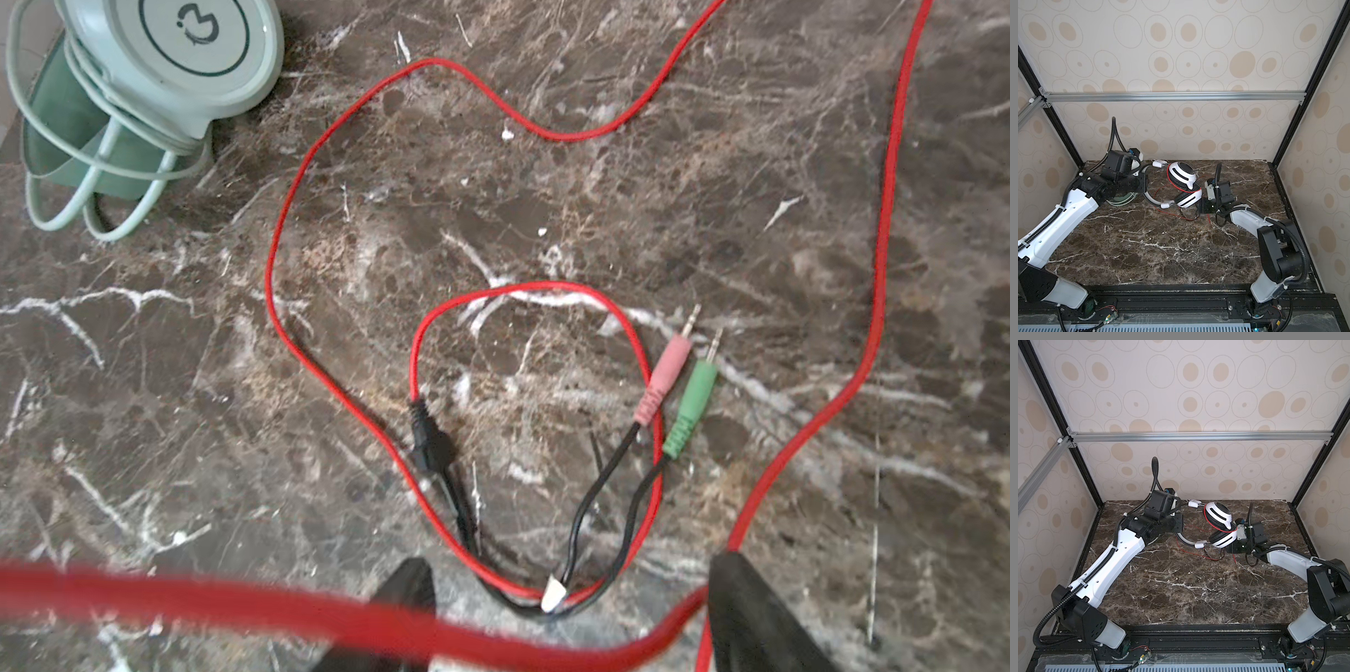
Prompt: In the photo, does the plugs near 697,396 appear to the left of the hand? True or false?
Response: False.

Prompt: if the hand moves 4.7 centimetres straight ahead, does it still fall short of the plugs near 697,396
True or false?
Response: True.

